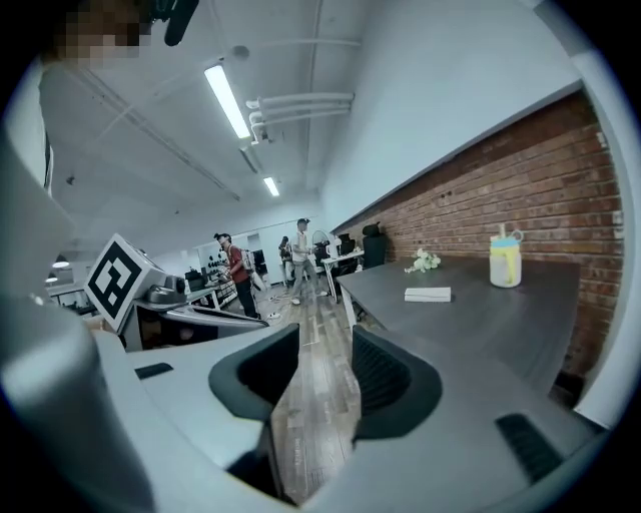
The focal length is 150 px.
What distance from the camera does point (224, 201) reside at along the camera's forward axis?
4770 mm

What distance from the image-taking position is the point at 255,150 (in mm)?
2038

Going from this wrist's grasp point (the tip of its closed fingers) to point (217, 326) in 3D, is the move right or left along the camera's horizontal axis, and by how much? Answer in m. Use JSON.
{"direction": "left", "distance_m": 0.087}

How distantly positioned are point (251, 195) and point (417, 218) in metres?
5.206

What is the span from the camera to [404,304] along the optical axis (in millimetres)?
498

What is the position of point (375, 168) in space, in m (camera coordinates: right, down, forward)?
(0.597, -0.978, 1.539)

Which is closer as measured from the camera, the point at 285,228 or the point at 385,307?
the point at 385,307

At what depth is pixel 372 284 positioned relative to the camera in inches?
32.02

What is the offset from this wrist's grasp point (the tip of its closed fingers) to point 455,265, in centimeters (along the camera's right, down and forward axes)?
(75.4, 0.5, 58.5)

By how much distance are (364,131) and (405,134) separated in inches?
28.98

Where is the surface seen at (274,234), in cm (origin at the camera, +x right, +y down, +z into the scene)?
(-162.5, -67.4, 500.4)

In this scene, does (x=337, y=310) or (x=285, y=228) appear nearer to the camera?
(x=337, y=310)

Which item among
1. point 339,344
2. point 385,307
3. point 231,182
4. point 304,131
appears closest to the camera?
point 385,307

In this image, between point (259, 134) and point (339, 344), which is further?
point (259, 134)

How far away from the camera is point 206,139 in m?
1.890

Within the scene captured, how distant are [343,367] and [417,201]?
63.40 inches

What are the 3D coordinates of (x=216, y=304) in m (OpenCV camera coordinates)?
(-1.869, 0.874, 2.290)

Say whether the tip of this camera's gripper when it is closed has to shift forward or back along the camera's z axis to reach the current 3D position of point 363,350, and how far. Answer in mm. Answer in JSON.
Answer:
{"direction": "back", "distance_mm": 19}

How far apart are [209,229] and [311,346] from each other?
559.9cm

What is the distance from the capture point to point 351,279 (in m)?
1.035

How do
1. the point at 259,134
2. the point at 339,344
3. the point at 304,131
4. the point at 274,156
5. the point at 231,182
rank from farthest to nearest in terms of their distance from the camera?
the point at 231,182, the point at 274,156, the point at 304,131, the point at 259,134, the point at 339,344

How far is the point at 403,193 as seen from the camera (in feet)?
4.617

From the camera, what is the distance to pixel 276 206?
4.951 m

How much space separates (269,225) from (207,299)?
3114 mm

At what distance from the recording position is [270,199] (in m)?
4.919

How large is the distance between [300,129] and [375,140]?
1.730m

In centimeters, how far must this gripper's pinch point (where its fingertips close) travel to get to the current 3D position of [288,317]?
248.8
